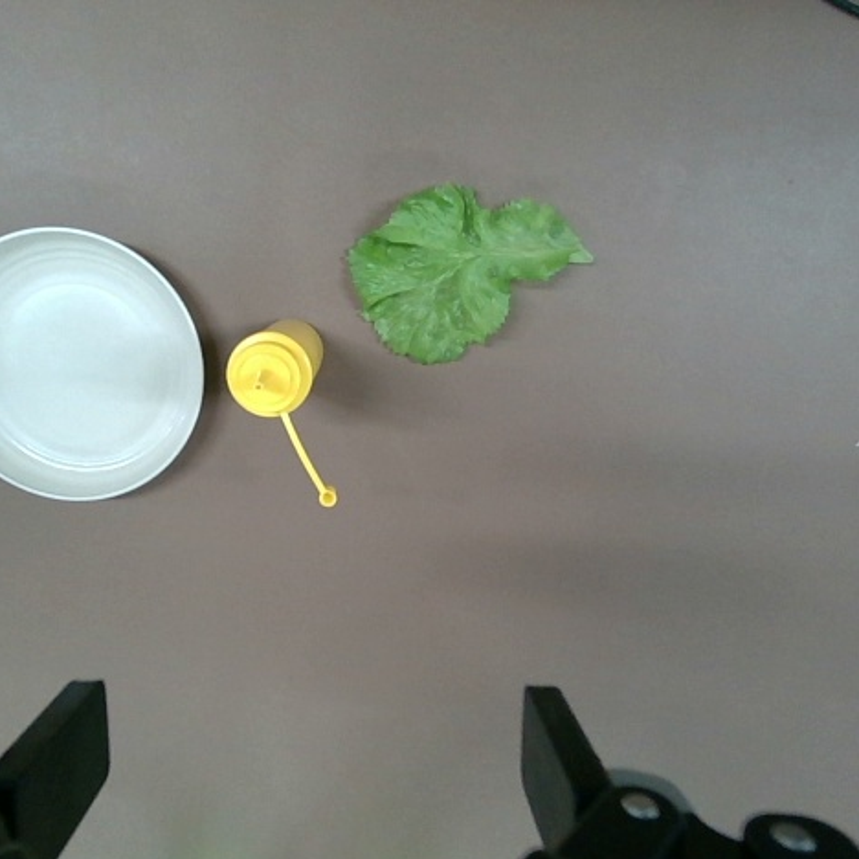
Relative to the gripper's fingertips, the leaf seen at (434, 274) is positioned 6cm right, 14cm up and 36cm forward.
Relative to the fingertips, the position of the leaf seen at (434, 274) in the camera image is higher.
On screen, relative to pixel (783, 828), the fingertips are higher.
